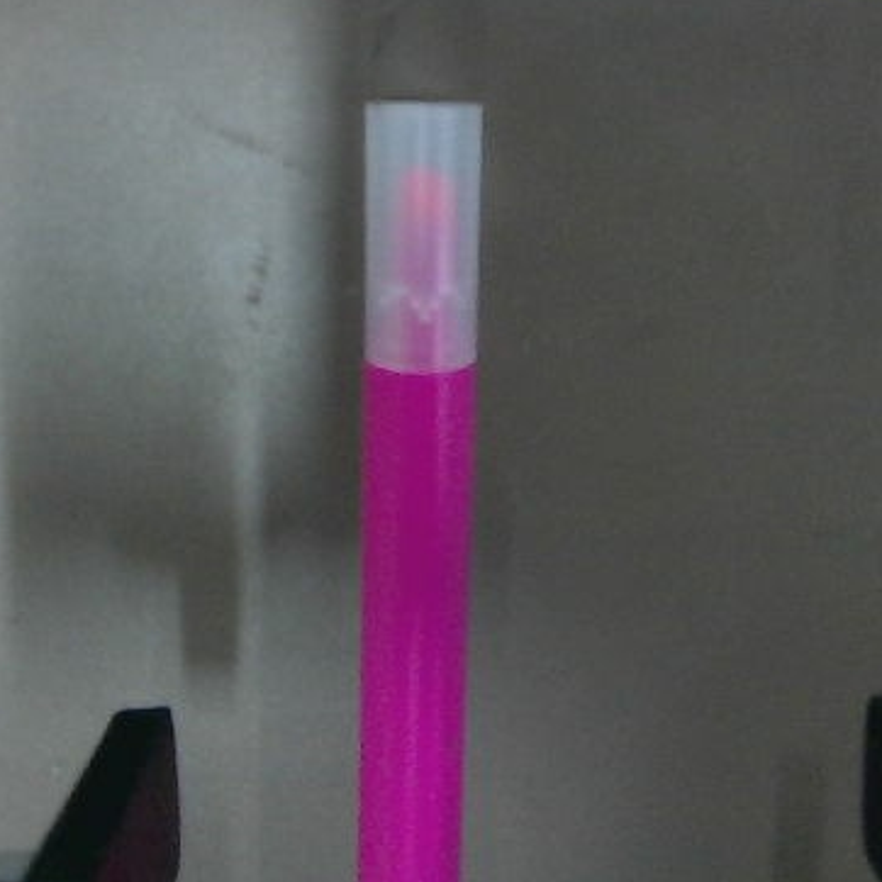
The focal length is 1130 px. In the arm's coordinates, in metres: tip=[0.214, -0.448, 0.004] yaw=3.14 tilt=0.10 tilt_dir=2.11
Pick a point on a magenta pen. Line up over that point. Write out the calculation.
Magenta pen: at (422, 147)
Where the gripper would land: (507, 706)
Error right in the image ≈ -0.012 m
Error up in the image ≈ 0.082 m
Image right, in the arm's axes = (cos(yaw), sin(yaw)) = (cos(3.14), sin(3.14)) = (-1.000, 0.002)
Image up, in the arm's axes = (-sin(yaw), cos(yaw)) = (-0.002, -1.000)
Move = error right × image right + error up × image up = -0.012 × (-1.000, 0.002) + 0.082 × (-0.002, -1.000) = (0.012, -0.082) m
New position = tip + move = (0.214, -0.448) + (0.012, -0.082) = (0.226, -0.530) m
Distance to move = √(0.012² + (-0.082)²) = 0.083 m
Already lined up (within 0.02 m)? 0.083 ≥ 0.02, so no
